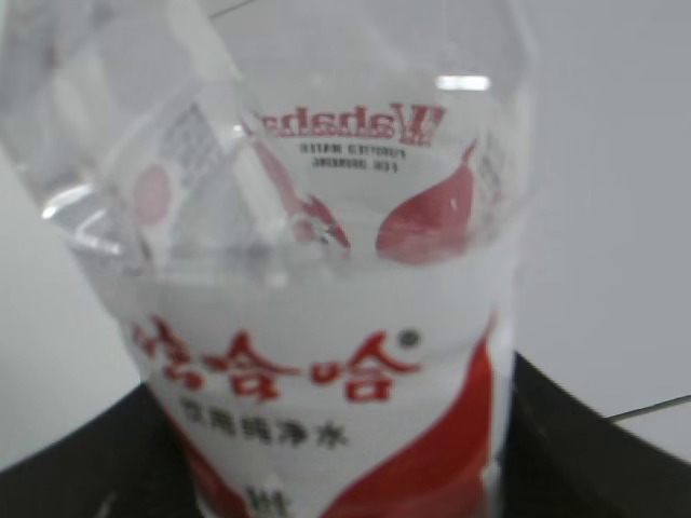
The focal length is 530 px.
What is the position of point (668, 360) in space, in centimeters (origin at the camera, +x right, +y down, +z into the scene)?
(17.7, 6.7, 29.6)

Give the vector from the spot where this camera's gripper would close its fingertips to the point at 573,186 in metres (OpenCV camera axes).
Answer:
(0.135, -0.057, 0.194)

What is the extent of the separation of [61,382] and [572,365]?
1.007 feet

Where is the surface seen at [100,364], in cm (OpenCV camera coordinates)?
(-16.8, 8.5, 36.3)

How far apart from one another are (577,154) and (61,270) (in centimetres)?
34.4

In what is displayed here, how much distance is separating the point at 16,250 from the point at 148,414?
1.035ft

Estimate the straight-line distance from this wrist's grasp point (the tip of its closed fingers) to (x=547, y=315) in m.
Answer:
0.219

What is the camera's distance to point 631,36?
0.314m

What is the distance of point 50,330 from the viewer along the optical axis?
0.340 metres

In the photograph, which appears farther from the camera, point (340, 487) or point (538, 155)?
point (538, 155)

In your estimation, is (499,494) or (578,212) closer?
(499,494)

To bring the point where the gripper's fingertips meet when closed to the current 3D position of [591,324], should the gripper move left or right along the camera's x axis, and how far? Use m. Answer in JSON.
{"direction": "right", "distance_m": 0.140}

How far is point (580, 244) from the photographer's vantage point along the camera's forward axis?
0.311 meters

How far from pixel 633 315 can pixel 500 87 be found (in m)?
0.154

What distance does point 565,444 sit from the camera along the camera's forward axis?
0.071 meters

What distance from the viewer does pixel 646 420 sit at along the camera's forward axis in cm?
29.4

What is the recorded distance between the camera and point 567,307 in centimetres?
30.7

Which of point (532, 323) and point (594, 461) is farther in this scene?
point (532, 323)

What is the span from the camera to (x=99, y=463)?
67 millimetres

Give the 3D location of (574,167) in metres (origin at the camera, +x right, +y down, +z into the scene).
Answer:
(0.135, -0.043, 0.316)

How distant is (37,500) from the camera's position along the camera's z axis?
5.8cm

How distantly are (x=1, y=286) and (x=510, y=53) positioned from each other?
1.093 feet

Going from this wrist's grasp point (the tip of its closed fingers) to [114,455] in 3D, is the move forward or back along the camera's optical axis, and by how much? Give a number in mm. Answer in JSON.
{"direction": "back", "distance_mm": 52}

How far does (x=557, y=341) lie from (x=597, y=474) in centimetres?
25.9

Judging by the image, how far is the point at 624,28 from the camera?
1.030 feet
